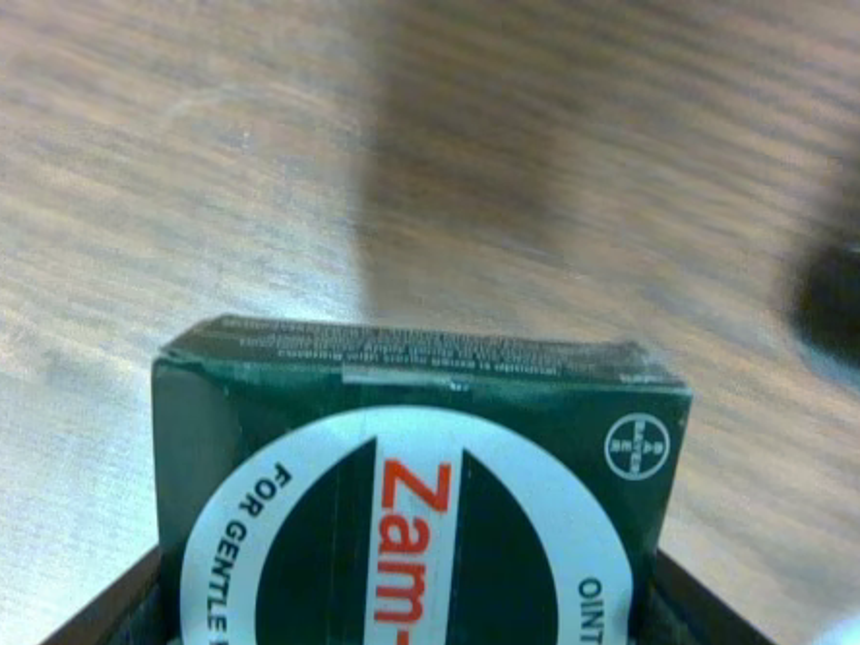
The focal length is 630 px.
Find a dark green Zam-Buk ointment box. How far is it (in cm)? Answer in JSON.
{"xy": [413, 475], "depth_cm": 6.9}
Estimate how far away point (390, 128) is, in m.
0.16
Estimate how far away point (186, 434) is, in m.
0.07
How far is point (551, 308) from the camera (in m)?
0.17
